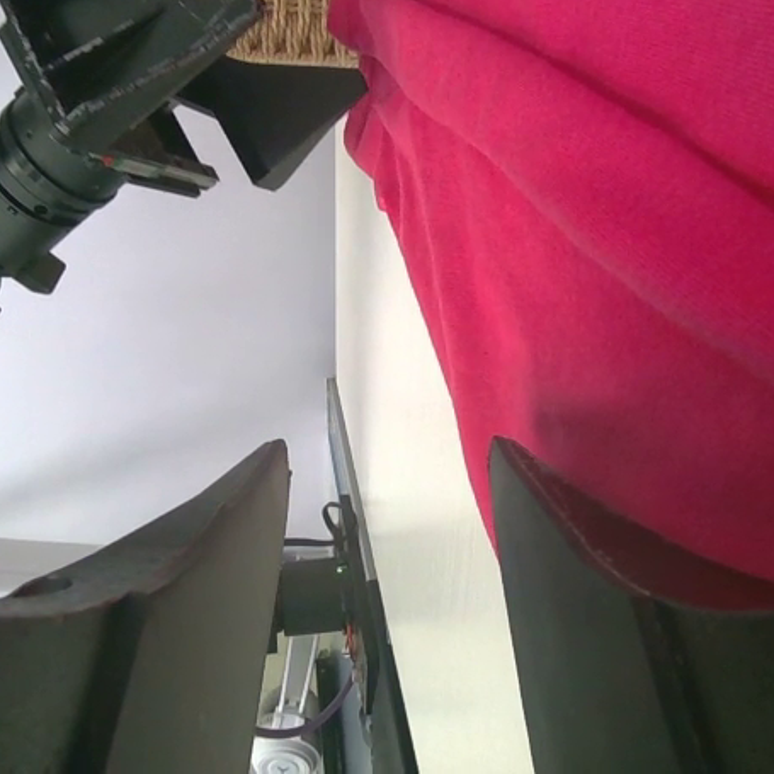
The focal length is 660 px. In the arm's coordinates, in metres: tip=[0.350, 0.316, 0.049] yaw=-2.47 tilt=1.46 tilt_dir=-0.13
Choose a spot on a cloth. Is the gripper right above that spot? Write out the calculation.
Cloth: pixel (655, 170)
Spot straight below the gripper: (561, 444)
Gap right in the image ≈ 0.034 m
Gap up in the image ≈ 0.056 m
Image right, in the arm's axes = (cos(yaw), sin(yaw)) = (cos(-2.47), sin(-2.47)) = (-0.783, -0.622)
Image up, in the arm's axes = (-sin(yaw), cos(yaw)) = (0.622, -0.783)
Move = gap right × image right + gap up × image up = 0.034 × (-0.783, -0.622) + 0.056 × (0.622, -0.783) = (0.008, -0.065) m
New position = tip + move = (0.350, 0.316) + (0.008, -0.065) = (0.358, 0.251) m
Distance to move = √(0.008² + (-0.065)²) = 0.065 m
Lined up (within 0.02 m)? 0.065 ≥ 0.02, so no
